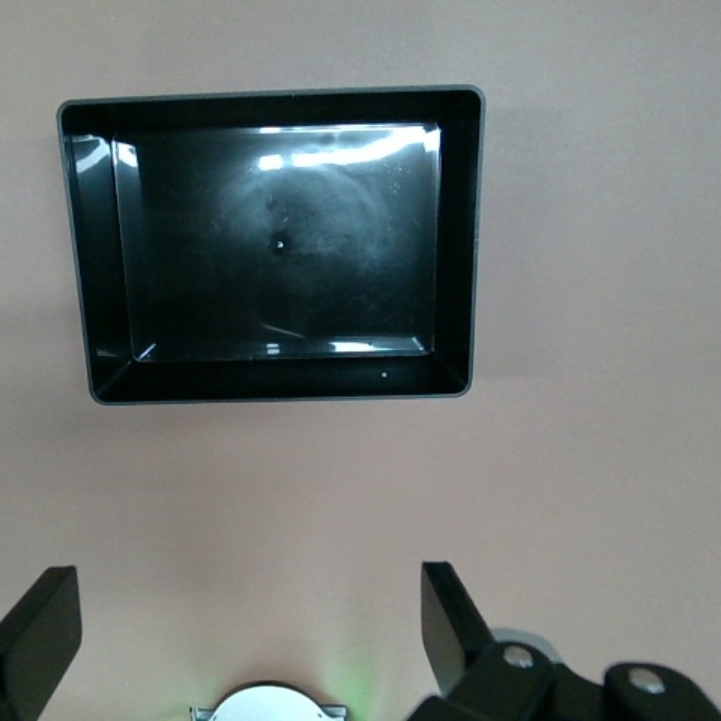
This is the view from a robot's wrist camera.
The glossy black box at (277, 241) — how far ahead of the fingertips along the approach axis?
(a) 41.1 cm
(b) 82.7 cm
(c) 20.4 cm
(a) 41.1 cm
how far left-right is the glossy black box relative to the hand
0.3 cm to the right
